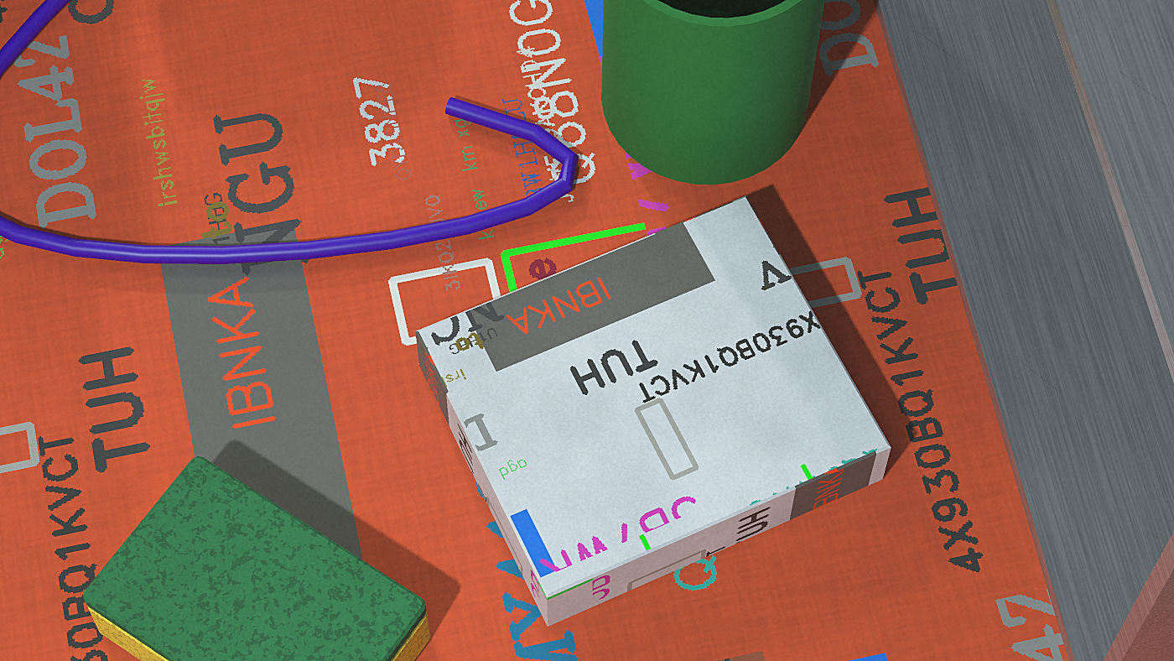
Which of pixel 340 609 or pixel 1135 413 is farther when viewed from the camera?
pixel 1135 413

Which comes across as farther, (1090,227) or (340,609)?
(1090,227)

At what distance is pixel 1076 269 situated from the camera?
82.6 cm

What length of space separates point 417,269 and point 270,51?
99 millimetres

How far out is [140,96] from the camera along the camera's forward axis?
2.826ft

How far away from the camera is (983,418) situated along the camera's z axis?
0.809 meters

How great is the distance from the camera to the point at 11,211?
33.10 inches

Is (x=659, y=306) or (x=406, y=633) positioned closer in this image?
(x=406, y=633)

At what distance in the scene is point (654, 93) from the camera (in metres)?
0.808

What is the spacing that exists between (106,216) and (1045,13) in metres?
0.322

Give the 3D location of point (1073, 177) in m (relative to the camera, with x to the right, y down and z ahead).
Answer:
(0.159, -0.050, 0.842)

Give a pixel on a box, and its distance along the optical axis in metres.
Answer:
(650, 408), 0.782 metres

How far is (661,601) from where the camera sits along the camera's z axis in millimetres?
780

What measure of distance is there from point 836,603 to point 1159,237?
0.616 ft

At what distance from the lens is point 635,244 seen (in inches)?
31.80

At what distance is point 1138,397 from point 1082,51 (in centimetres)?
17.4

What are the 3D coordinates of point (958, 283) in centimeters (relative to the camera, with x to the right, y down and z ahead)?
(12.0, -1.5, 83.0)

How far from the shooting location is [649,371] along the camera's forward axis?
788 mm
